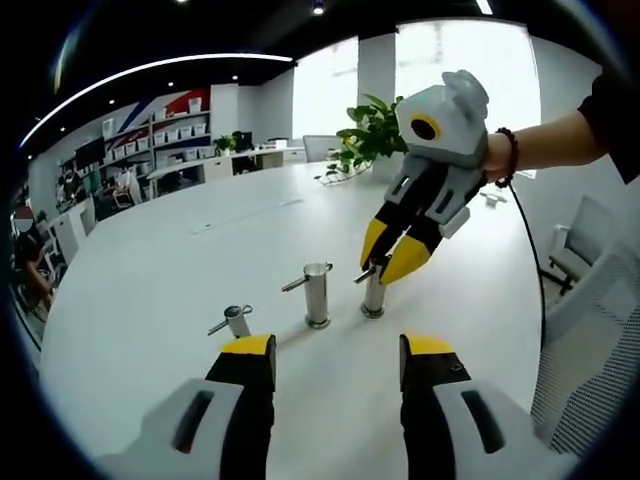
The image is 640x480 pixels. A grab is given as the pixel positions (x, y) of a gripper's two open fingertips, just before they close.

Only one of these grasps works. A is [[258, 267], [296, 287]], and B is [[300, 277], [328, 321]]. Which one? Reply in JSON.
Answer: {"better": "B", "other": "misses"}

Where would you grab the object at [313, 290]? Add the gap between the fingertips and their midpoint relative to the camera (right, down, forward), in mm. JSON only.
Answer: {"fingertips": [[285, 318], [328, 282]], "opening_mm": 59, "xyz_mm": [-23, 49, 183]}

